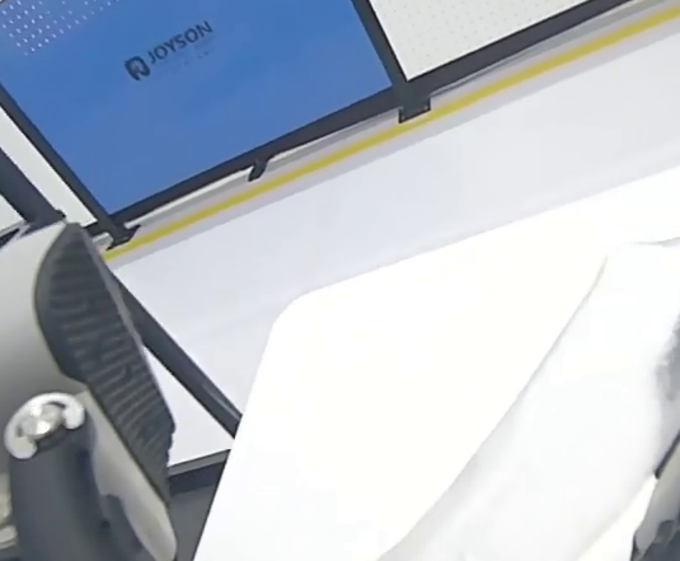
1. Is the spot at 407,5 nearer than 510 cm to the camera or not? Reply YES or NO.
YES
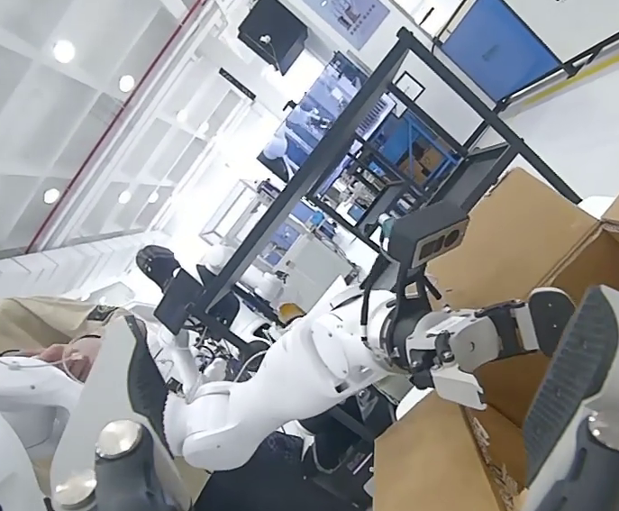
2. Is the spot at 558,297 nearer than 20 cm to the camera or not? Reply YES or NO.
NO
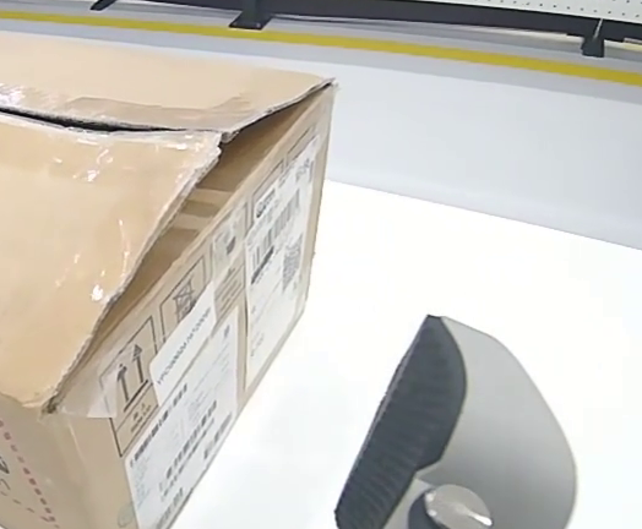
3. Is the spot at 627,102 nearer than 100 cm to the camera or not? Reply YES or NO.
NO
